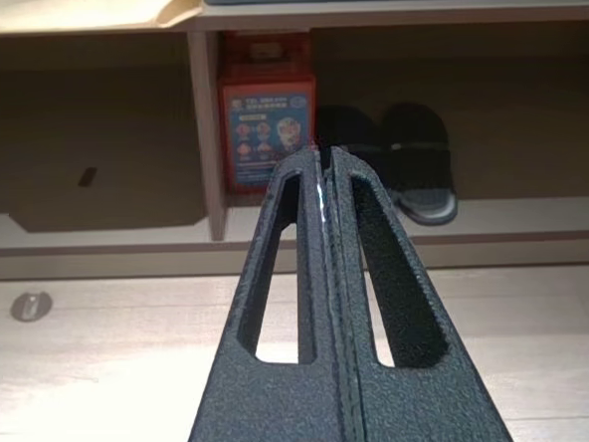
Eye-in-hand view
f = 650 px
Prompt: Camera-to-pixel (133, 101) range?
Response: 117.9 cm

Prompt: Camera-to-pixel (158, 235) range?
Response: 94.4 cm

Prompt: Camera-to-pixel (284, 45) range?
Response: 94.5 cm

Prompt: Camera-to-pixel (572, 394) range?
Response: 84.6 cm

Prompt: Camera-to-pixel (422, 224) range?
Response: 95.4 cm

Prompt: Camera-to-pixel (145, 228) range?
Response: 95.3 cm

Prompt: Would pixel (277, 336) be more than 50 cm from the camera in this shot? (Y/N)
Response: Y

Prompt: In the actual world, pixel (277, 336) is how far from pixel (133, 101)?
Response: 54.7 cm

